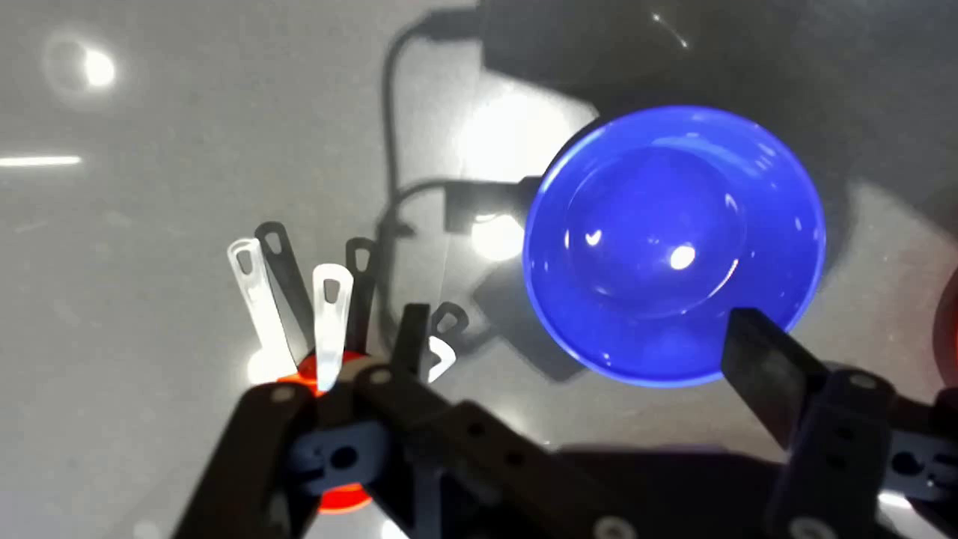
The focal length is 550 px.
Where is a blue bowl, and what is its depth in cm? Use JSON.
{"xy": [676, 221], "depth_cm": 30.2}
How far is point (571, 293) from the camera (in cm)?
31.2
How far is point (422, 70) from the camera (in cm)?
30.2
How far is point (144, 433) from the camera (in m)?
0.400
